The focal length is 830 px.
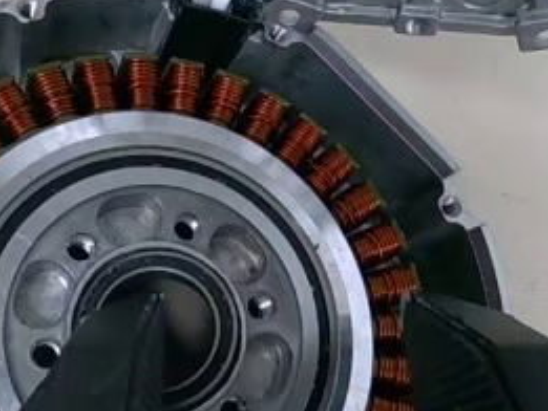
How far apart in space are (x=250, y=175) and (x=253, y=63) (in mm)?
17

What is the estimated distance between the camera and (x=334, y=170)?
0.397 feet

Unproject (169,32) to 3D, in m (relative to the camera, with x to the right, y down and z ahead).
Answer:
(-0.015, -0.024, 0.116)

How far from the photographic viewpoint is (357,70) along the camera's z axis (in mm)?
117

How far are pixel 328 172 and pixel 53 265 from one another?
0.136 feet

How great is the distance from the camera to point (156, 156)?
0.365ft

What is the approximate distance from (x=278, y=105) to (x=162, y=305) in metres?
0.035

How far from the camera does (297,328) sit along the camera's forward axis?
0.110 metres

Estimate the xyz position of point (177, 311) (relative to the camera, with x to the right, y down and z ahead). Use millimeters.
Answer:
(-13, 14, 106)

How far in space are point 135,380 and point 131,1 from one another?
0.058 m

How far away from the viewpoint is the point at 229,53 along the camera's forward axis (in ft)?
0.390

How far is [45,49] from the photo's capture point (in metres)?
0.111

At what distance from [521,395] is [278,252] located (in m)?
0.045

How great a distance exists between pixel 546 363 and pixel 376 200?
4.8cm

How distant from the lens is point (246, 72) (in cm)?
12.2

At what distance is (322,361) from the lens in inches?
4.36

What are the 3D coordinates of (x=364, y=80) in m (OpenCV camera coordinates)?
(0.012, -0.017, 0.117)

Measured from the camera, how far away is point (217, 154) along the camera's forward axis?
0.376ft
